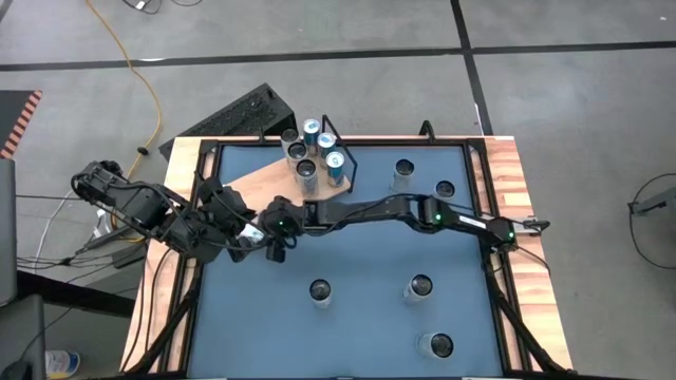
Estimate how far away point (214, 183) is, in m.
0.691
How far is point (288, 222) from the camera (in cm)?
81.0
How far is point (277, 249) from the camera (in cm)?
89.2
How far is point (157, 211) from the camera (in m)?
0.554
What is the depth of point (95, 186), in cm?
60.6
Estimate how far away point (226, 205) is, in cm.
62.9
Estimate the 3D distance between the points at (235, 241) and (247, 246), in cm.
2.7
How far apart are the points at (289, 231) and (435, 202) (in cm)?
37.6
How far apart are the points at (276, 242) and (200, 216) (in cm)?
32.1
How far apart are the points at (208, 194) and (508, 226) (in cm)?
76.8
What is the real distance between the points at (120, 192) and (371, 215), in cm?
49.9
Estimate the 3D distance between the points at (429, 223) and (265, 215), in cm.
41.0
